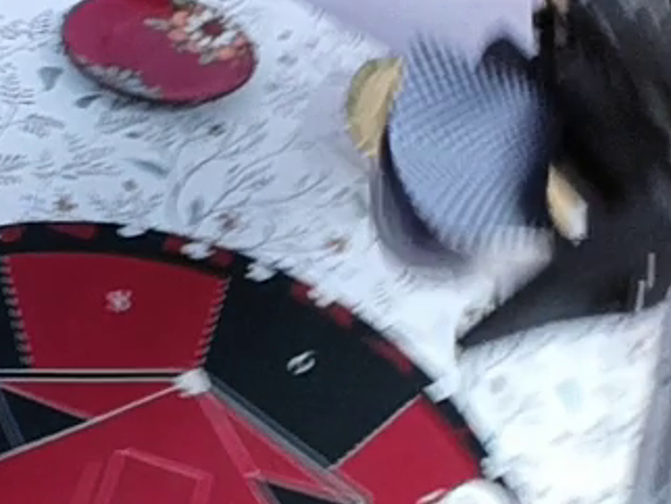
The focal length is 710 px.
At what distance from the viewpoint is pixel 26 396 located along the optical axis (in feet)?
1.086

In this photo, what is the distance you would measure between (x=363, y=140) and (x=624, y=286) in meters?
0.359

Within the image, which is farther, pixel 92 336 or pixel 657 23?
pixel 92 336

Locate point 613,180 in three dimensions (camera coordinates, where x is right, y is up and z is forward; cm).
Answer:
(9.1, 2.3, 21.9)

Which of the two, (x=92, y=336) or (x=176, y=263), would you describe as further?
(x=176, y=263)

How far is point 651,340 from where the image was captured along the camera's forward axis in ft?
1.759

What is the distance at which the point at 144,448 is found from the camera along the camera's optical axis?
0.338 meters

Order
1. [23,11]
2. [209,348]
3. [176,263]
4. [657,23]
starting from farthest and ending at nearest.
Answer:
[23,11] → [176,263] → [209,348] → [657,23]

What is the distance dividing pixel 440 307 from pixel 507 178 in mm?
285

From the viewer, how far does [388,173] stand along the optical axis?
18.7 cm

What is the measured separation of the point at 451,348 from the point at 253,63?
0.273 m

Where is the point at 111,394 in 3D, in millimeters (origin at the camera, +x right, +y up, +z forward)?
(-115, -74, 350)

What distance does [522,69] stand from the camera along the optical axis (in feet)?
0.713

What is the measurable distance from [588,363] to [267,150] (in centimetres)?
28.2

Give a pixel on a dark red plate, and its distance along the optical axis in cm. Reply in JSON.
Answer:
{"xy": [159, 44], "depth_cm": 54.6}

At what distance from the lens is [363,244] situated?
1.602ft

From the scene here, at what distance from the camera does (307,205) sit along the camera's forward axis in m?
0.494

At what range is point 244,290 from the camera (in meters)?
0.425
